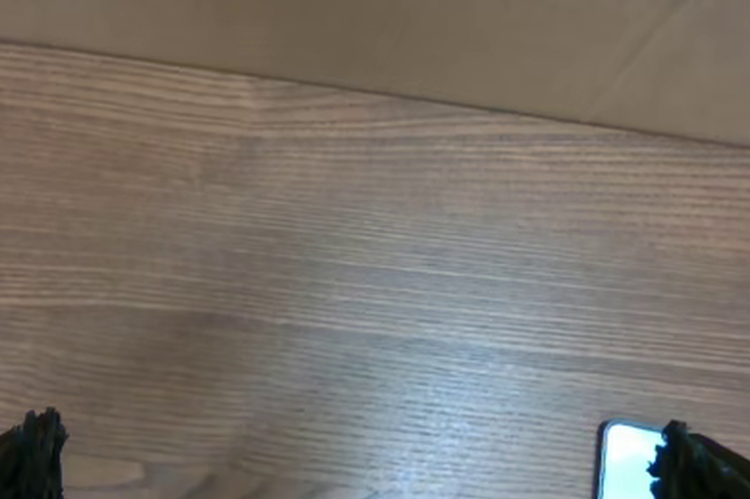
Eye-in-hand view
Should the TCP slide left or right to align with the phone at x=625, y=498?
right
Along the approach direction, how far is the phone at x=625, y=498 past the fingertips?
~7.5 inches
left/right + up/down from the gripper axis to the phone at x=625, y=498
right by 6.0 inches and down by 8.9 inches
